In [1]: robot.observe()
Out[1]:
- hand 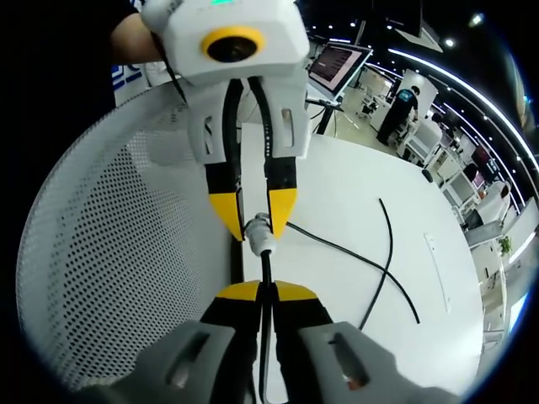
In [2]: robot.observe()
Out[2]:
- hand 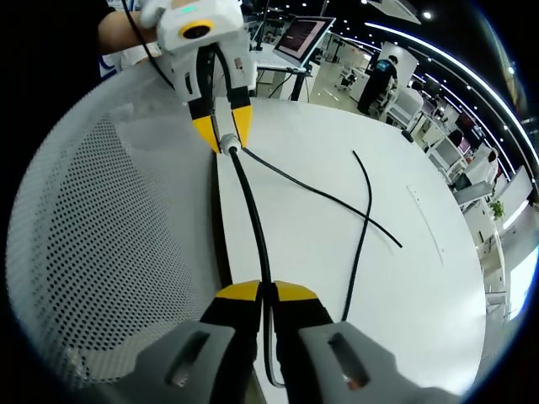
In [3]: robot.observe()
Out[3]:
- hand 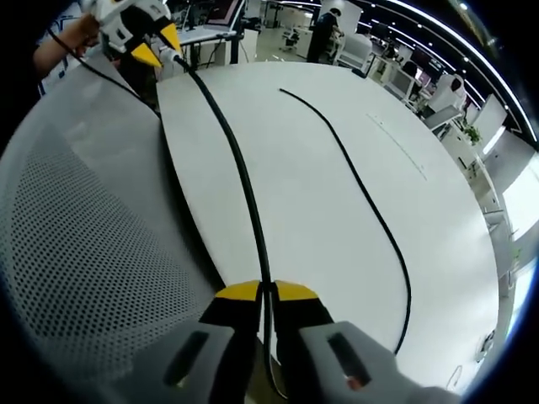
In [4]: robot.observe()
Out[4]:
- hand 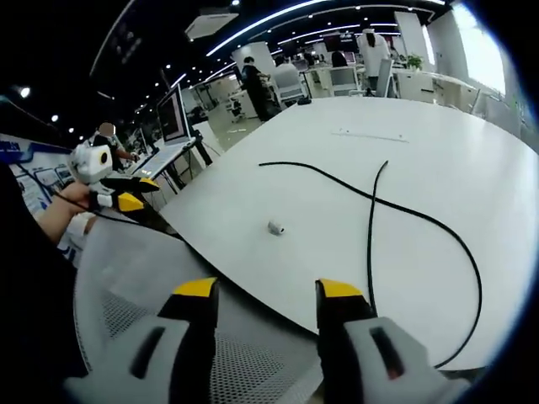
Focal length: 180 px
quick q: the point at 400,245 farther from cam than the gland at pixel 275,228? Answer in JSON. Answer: {"value": false}
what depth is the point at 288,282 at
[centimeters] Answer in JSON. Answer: {"value_cm": 26.5}
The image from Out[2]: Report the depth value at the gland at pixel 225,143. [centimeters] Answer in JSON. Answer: {"value_cm": 16.7}
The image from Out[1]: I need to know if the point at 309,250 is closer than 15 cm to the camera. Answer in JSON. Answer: {"value": false}
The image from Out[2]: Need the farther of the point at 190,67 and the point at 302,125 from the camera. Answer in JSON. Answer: {"value": "point at 302,125"}
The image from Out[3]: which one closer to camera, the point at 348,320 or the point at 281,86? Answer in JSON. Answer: {"value": "point at 348,320"}
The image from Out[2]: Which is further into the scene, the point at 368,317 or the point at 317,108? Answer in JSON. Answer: {"value": "point at 317,108"}
